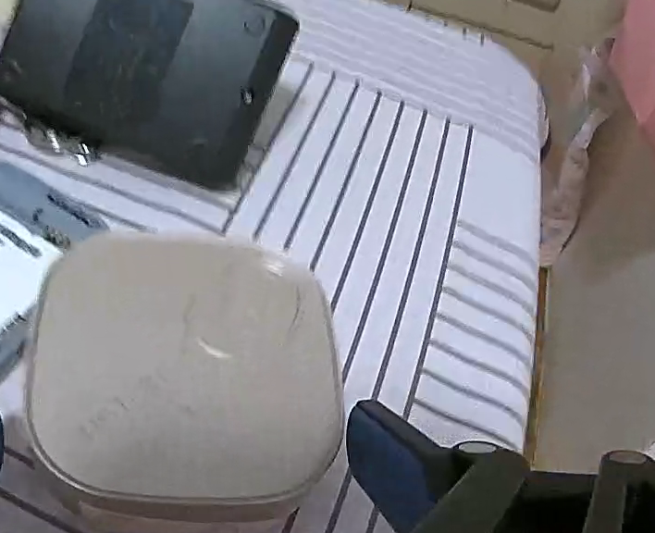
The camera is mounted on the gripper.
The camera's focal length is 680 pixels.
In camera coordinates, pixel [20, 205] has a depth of 195 mm.
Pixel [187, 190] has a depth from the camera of 227 mm.
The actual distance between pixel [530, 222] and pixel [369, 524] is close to 141 mm.
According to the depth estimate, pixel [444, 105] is 296 mm from the camera.
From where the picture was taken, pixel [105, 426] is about 143 mm away.
